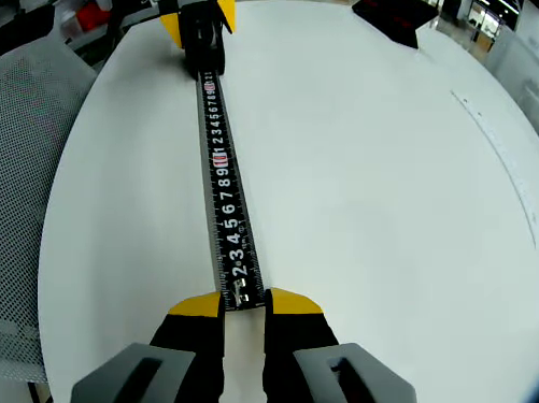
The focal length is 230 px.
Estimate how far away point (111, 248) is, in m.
0.144
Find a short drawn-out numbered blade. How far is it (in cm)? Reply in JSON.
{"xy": [241, 286], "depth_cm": 11.7}
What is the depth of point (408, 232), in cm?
13.9
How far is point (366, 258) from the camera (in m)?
0.133
